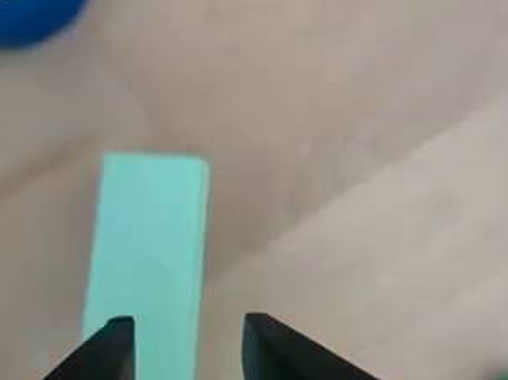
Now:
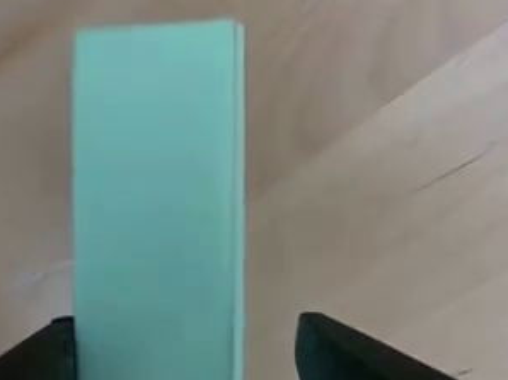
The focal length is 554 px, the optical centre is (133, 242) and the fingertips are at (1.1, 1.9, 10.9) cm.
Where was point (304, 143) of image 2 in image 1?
[242, 246]
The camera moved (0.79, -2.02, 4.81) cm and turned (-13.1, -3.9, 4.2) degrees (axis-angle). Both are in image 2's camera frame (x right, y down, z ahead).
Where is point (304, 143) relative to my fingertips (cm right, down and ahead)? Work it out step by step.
Match in image 1: (242, 246)
Lens distortion: small
Corrected for the turn = (242, 246) rotated by (13.1, 3.9, -4.2) degrees = (281, 106)
Parallax in y = 106 - 143 = -37 px
Pixels from centre = 106 - 242 = -136 px
Depth = (focal length * move down - pixels from centre * move ahead) / parallax = (554 * (-2.02) - (-136) * 4.81) / (-37) = (-1119.08 - (-654.16)) / (-37) = -464.92 / (-37) = 12.6 cm
Right of the camera = (x - centre x) * depth / focal length = (304 - 133) * 12.6 / 554 = 3.9 cm
Down from the camera = (y - centre y) * depth / focal length = (143 - 242) * 12.6 / 554 = -2.3 cm
From the fingertips = (right, down, depth) - fingertips = (3.9, -2.3, 12.6) - (1.1, 1.9, 10.9) = (2.8, -4.2, 1.7) cm
Would the fingertips close on that exact spot? no
